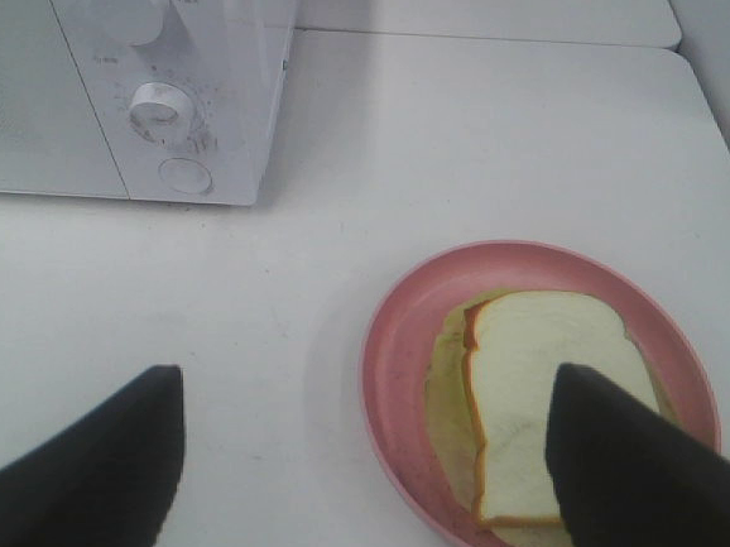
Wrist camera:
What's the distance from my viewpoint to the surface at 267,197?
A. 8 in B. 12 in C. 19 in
C.
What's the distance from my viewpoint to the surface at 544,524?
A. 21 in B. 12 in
B.
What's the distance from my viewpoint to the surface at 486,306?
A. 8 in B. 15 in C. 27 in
B.
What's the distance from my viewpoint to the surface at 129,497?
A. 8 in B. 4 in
B.
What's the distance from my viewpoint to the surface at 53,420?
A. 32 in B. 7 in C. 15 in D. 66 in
C.
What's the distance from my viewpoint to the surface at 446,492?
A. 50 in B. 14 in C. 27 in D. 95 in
B.
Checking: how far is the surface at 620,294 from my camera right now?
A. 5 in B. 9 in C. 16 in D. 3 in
C.
